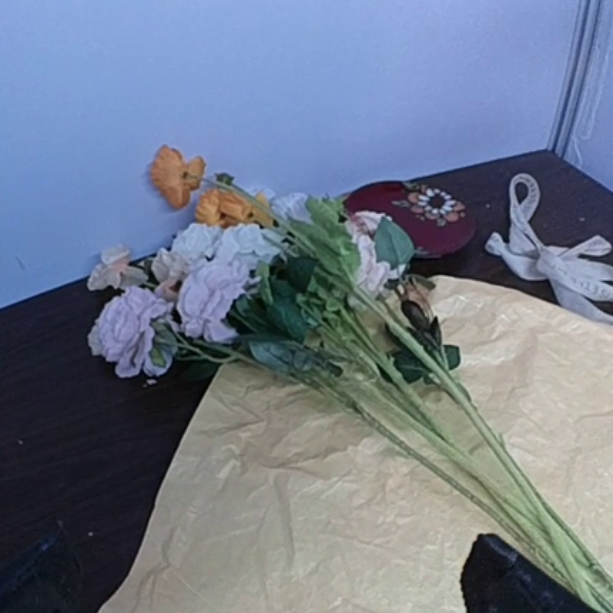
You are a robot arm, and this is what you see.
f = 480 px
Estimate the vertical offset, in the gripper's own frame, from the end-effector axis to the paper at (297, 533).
Down: 17.1 cm

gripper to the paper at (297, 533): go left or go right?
Right

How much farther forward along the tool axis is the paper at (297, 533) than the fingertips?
15.4 cm

